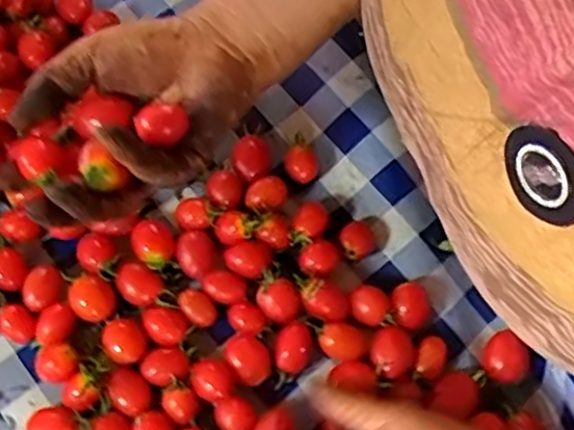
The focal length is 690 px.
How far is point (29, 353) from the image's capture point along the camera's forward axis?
40.7cm

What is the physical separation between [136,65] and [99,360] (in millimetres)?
170

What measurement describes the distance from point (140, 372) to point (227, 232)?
100mm

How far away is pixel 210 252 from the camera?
1.414ft

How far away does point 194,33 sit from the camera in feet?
1.17

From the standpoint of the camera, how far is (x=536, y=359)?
0.42 meters

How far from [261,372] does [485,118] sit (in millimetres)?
218

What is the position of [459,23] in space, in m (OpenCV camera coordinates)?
(0.065, -0.073, 0.263)

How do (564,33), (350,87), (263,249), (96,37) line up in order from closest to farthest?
(564,33) < (96,37) < (263,249) < (350,87)

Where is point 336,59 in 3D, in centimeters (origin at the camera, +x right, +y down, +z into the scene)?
(3.4, -10.8, 48.0)

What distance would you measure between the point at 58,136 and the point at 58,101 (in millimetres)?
18

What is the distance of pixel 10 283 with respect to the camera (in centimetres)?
41.6

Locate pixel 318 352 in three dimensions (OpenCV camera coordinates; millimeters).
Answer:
(19, 84, 421)

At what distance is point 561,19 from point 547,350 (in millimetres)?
123

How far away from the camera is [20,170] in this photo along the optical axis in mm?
335

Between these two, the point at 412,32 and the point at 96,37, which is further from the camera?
the point at 96,37

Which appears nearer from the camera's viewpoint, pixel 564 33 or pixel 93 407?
pixel 564 33

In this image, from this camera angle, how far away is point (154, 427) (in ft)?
1.26

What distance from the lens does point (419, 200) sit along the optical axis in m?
0.46

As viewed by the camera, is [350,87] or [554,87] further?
[350,87]

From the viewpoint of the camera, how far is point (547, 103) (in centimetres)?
23.1

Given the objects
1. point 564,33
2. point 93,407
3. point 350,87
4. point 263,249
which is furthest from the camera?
point 350,87

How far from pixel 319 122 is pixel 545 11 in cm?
25.7
